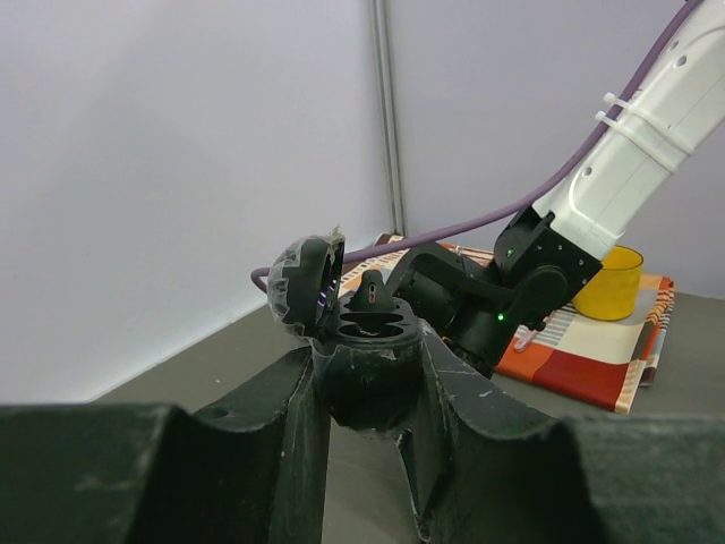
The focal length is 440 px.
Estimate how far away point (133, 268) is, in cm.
65.4
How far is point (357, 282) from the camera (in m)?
0.85
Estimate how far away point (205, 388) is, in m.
0.61
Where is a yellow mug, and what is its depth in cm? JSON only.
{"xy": [607, 299], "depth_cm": 62.2}
